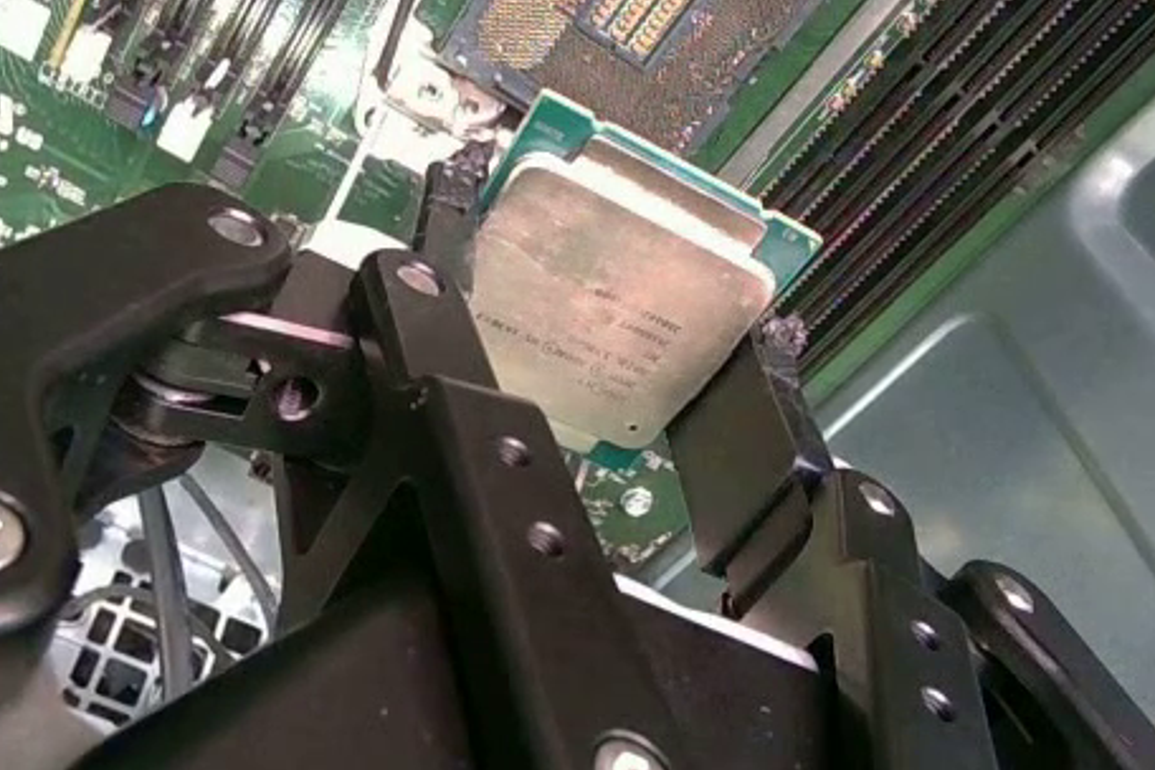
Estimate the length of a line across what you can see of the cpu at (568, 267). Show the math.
Physical size ≈ 4.2 cm
Edges: (480, 219), (728, 356)
Size in pixels = sqrt((728 - 480)^2 + (356 - 219)^2) = 283 px
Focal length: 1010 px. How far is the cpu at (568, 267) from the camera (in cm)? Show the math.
Depth = focal length * physical size / size in pixels = 1010 * 4.2 / 283 = 15.0 cm
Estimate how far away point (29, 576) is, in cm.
6.2
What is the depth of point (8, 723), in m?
0.063
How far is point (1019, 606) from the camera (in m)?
0.112
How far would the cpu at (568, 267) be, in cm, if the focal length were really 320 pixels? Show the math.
Depth = focal length * physical size / size in pixels = 320 * 4.2 / 283 = 4.7 cm
